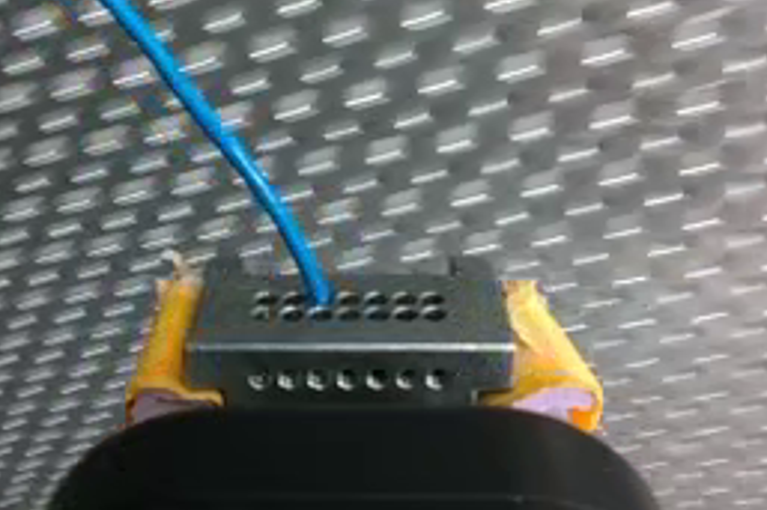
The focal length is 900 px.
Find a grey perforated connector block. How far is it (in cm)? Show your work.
Location: (410, 341)
Edge pixels: (192, 332), (511, 332)
Size in pixels = 511 − 192 = 319 px
True size ≈ 3.9 cm
Depth = focal length × true size ÷ size in pixels = 900 × 3.9 ÷ 319 = 11.0 cm
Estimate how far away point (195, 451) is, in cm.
7.9
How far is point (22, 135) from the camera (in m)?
0.264
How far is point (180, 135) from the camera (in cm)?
25.5
